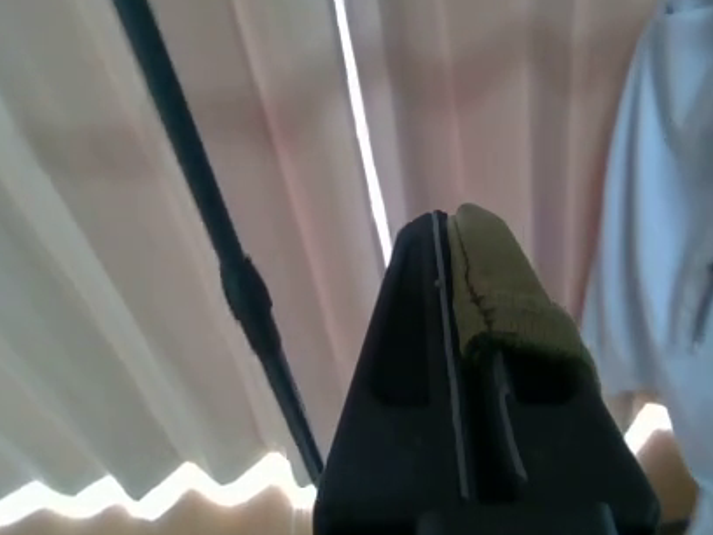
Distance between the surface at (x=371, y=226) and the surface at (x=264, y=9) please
29.3cm.
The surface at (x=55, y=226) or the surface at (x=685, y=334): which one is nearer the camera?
The surface at (x=685, y=334).
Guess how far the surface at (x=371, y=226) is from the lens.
75.5cm.
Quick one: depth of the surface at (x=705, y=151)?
49.2cm.
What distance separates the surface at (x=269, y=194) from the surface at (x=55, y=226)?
28.3cm.
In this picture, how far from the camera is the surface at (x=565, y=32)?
58.1cm.
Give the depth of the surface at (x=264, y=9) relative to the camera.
57.7cm.
